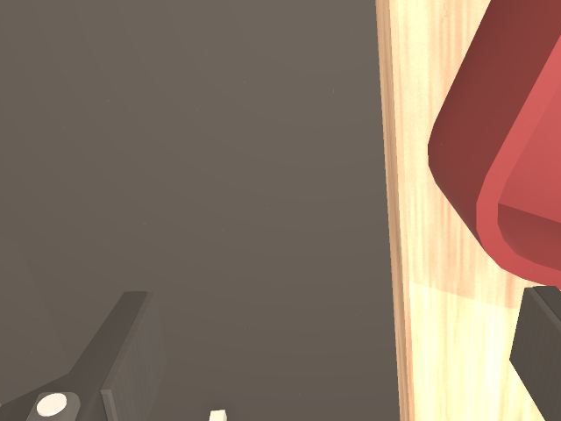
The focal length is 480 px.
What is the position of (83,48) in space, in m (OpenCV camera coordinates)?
(-0.394, -0.324, 0.981)

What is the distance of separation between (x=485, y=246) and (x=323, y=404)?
137.5cm

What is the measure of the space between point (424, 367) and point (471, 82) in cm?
11.7

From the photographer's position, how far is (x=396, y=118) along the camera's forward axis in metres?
0.15

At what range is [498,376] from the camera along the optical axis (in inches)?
7.72

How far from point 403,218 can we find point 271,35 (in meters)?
0.87

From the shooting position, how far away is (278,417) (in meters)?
1.40

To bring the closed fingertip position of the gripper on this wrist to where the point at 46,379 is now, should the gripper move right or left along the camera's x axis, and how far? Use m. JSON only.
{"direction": "left", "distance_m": 0.662}

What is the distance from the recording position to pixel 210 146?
1061 mm

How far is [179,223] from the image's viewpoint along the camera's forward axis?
1.14 meters

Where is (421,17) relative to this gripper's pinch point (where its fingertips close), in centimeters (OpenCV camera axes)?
(2.6, -8.5, 1.8)

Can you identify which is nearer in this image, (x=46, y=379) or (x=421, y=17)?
(x=421, y=17)

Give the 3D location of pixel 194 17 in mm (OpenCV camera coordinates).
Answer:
(-168, -377, 951)

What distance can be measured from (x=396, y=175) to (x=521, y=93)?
0.06 metres

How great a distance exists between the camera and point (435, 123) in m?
0.15

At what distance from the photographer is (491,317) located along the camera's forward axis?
0.603 ft

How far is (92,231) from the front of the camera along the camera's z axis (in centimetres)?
115.6

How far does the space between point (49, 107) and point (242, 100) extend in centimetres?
40.7

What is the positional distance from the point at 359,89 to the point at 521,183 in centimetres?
88.3

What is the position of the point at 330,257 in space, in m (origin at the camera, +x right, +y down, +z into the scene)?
(0.120, 0.114, 1.174)

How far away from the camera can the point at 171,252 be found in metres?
1.18
